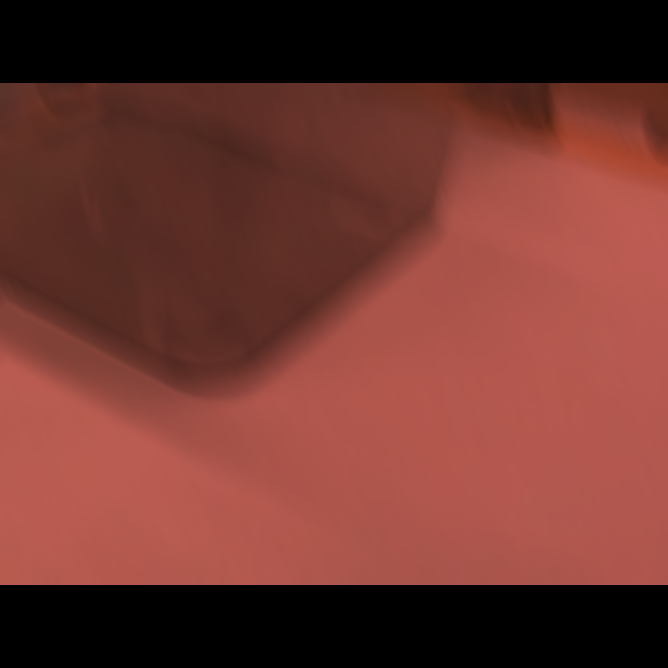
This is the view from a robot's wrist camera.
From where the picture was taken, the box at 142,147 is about 20cm away.
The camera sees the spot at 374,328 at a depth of 28cm.
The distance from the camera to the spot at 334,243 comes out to 26cm.
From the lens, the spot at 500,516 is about 21cm away.
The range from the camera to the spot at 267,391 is 24cm.
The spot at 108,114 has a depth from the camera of 20cm.
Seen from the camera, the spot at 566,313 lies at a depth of 30cm.
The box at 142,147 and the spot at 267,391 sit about 8cm from each other.
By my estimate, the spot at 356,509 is 21cm from the camera.
